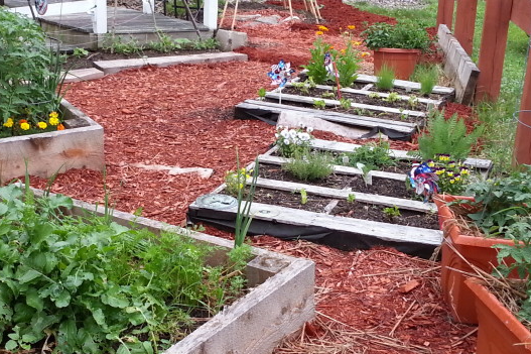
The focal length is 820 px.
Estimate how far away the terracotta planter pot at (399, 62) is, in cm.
677.0
